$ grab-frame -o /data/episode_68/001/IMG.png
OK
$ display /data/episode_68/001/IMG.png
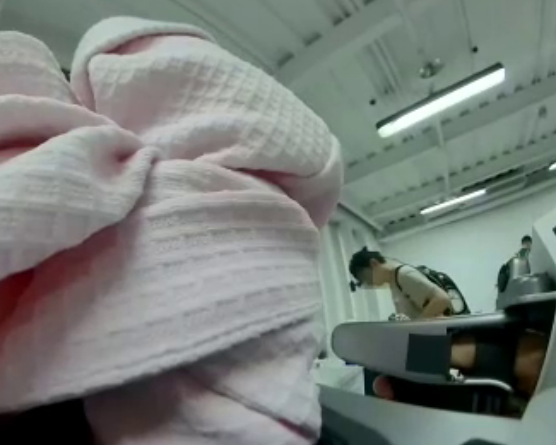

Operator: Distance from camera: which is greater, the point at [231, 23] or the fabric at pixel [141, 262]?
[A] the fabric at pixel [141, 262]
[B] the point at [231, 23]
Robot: B
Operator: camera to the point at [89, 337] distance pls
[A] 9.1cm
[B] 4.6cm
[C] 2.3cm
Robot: B
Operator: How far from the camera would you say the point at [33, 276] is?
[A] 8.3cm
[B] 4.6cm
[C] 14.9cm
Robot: B
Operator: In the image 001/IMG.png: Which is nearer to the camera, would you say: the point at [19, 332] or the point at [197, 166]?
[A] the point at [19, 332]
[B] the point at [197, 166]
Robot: A
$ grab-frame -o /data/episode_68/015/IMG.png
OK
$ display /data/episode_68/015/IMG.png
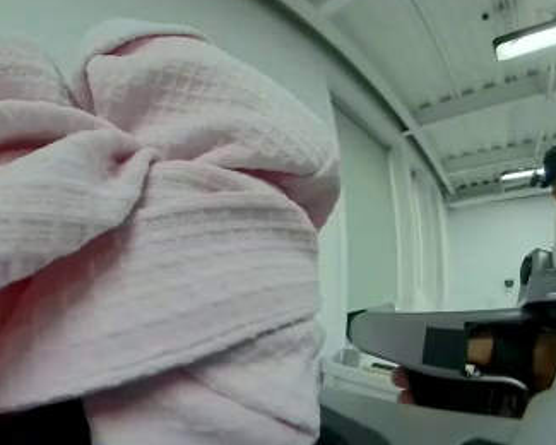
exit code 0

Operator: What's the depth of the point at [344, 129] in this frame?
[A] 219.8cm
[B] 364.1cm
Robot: A
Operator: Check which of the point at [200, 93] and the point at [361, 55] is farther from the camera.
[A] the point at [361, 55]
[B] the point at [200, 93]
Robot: A
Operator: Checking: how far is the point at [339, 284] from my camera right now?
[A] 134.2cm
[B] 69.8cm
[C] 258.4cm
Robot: A
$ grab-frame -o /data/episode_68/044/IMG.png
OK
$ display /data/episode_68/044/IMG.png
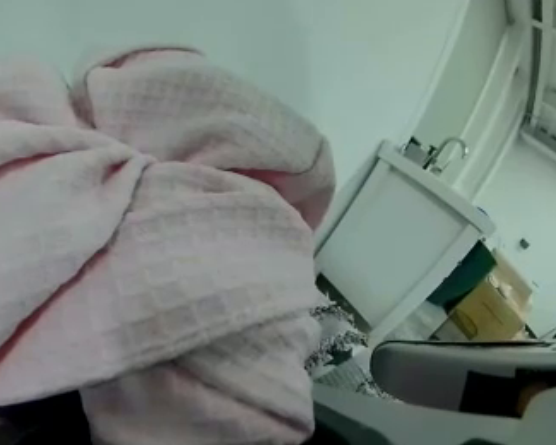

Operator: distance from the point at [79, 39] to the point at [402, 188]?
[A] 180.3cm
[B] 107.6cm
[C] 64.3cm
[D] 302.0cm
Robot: B
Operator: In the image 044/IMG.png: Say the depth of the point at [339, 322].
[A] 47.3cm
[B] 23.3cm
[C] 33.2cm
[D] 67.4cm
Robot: C
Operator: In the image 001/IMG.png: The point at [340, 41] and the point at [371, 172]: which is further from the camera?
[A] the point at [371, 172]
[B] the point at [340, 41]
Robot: A
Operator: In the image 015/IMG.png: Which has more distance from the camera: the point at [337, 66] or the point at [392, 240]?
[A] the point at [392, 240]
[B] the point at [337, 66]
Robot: A
